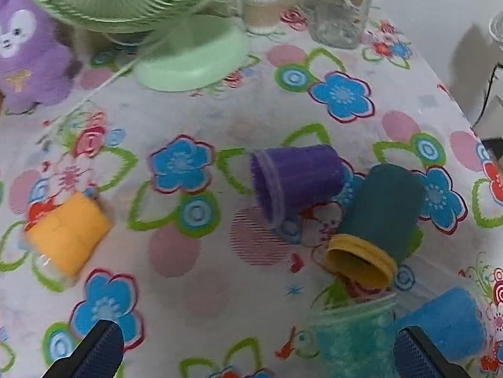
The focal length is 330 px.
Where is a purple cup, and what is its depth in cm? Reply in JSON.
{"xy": [293, 181], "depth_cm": 27.4}
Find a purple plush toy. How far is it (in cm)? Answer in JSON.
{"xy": [29, 60], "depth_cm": 33.5}
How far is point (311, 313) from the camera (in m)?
0.292
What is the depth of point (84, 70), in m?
0.439
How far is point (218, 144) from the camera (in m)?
0.366
